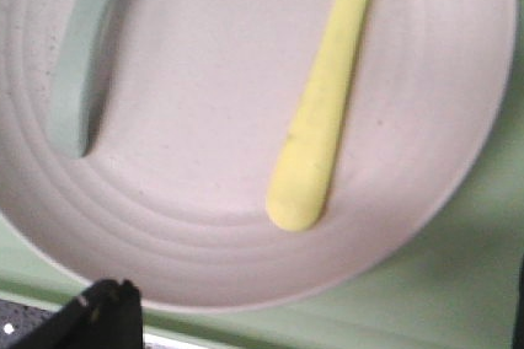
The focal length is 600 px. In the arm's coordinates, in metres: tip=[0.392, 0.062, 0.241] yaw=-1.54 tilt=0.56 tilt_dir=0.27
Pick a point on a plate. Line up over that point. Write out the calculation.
Plate: pixel (222, 11)
Spot straight below the gripper: (373, 292)
Gap right in the image ~ -0.058 m
Gap up in the image ~ 0.118 m
Image right, in the arm's axes = (cos(yaw), sin(yaw)) = (cos(-1.54), sin(-1.54)) = (0.031, -1.000)
Image up, in the arm's axes = (-sin(yaw), cos(yaw)) = (1.000, 0.031)
Move = gap right * image right + gap up * image up = -0.058 * (0.031, -1.000) + 0.118 * (1.000, 0.031) = (0.116, 0.062) m
Goal = tip + move = (0.392, 0.062) + (0.116, 0.062) = (0.508, 0.124) m
Length of the move = sqrt(0.116**2 + 0.062**2) = 0.132 m
Lined up before the move (within 0.02 m)? 0.132 >= 0.02, so no
